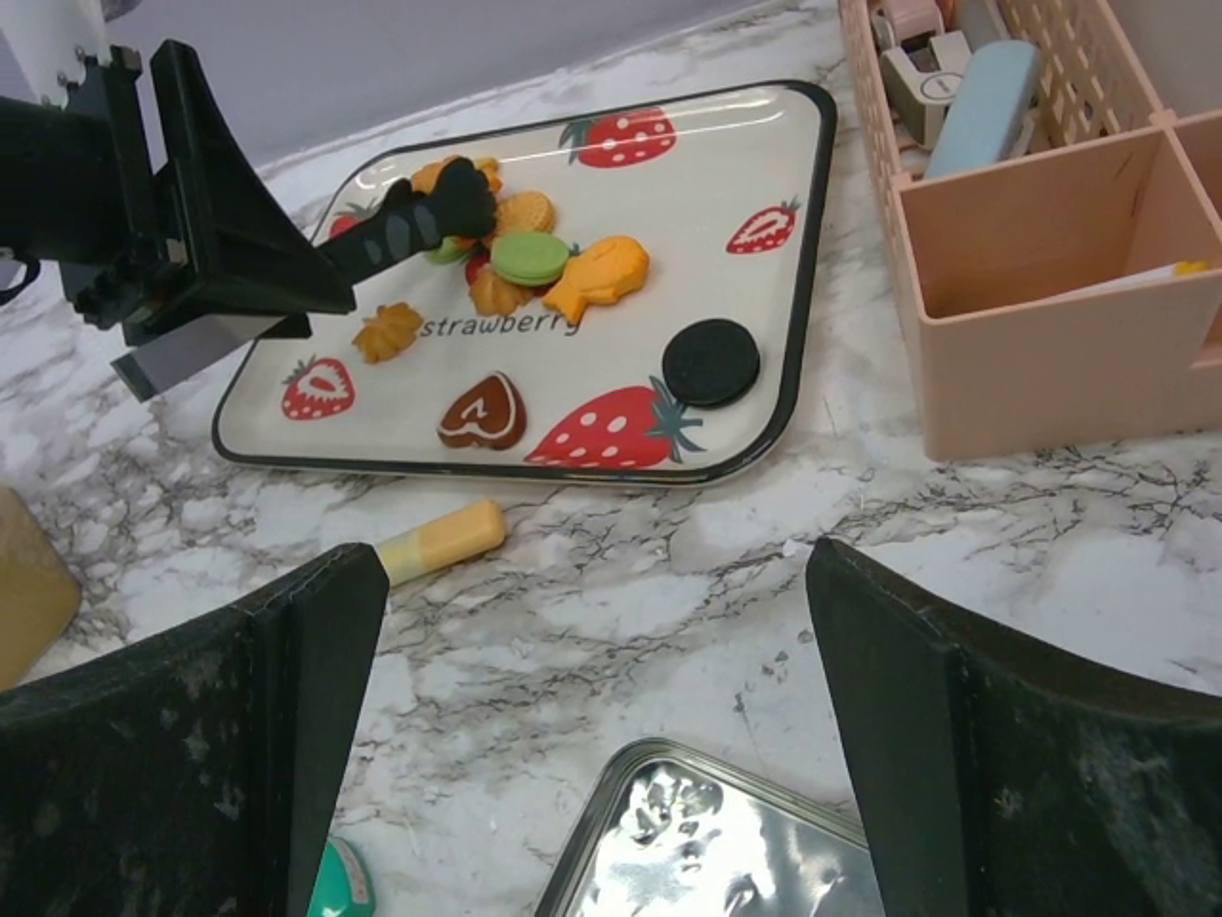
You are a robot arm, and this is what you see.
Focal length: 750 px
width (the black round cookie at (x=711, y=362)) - 45 mm.
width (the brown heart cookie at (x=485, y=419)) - 41 mm.
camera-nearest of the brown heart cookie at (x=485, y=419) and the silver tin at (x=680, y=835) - The silver tin.
